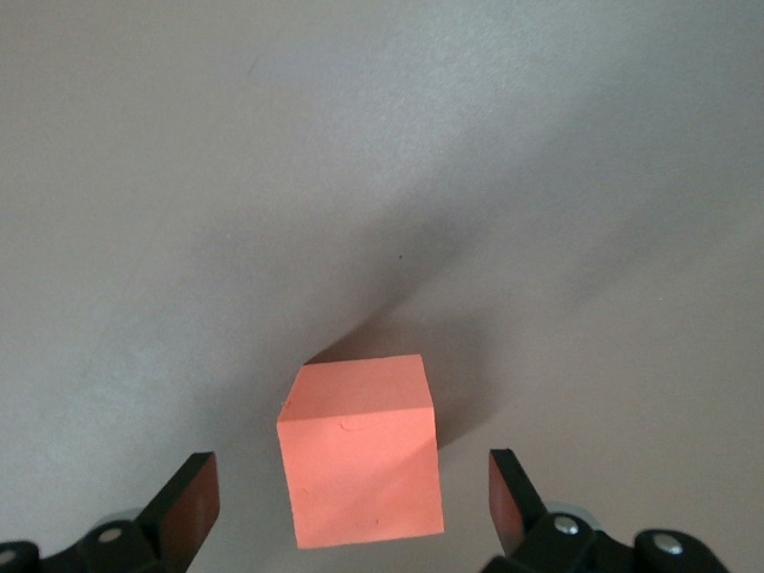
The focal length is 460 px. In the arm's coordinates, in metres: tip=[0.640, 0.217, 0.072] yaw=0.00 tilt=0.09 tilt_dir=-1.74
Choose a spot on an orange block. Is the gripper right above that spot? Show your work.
Orange block: pixel (362, 450)
Spot straight below the gripper: (354, 455)
Gap right in the image: about 0.003 m
Gap up in the image: about 0.001 m
Image right, in the arm's axes = (cos(yaw), sin(yaw)) = (cos(0.00), sin(0.00)) = (1.000, 0.000)
Image up, in the arm's axes = (-sin(yaw), cos(yaw)) = (0.000, 1.000)
Move = gap right * image right + gap up * image up = 0.003 * (1.000, 0.000) + 0.001 * (0.000, 1.000) = (0.003, 0.001) m
New position = tip + move = (0.640, 0.217) + (0.003, 0.001) = (0.643, 0.218) m
Distance to move = sqrt(0.003^2 + 0.001^2) = 0.003 m
Lined up (within 0.02 m)? 0.003 < 0.02, so yes
